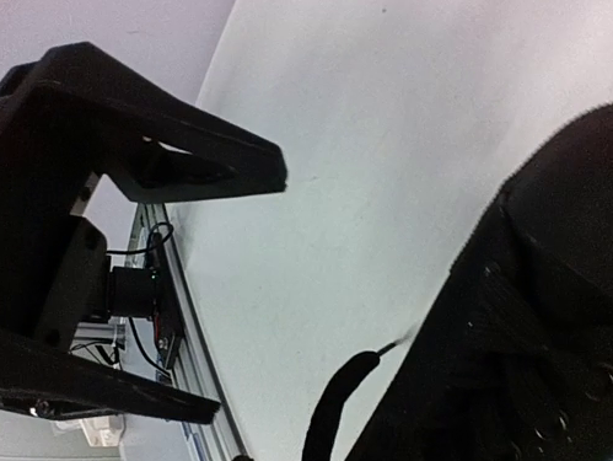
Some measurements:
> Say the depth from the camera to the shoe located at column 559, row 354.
approx. 0.085 m
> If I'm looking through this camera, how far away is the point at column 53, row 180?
approx. 0.122 m
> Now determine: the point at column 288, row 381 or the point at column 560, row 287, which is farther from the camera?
the point at column 288, row 381
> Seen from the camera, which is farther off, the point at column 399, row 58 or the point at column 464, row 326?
the point at column 399, row 58
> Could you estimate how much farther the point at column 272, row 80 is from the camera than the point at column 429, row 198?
approx. 0.165 m
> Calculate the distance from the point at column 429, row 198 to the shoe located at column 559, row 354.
approx. 0.115 m
